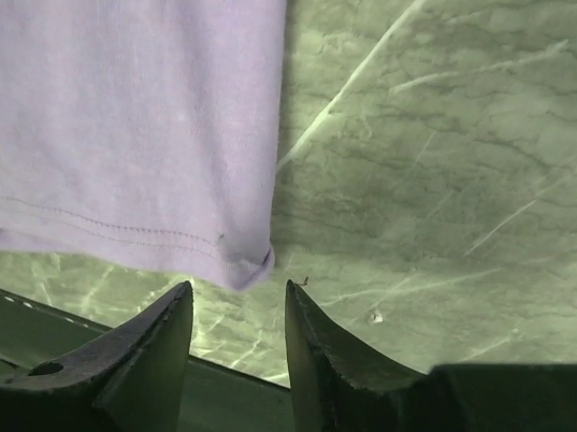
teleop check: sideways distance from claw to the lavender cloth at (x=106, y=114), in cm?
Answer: 4.9 centimeters left
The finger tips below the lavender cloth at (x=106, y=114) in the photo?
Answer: yes
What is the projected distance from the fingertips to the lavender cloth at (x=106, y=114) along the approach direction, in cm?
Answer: around 5.4 centimeters
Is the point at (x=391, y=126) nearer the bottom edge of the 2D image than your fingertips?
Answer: no
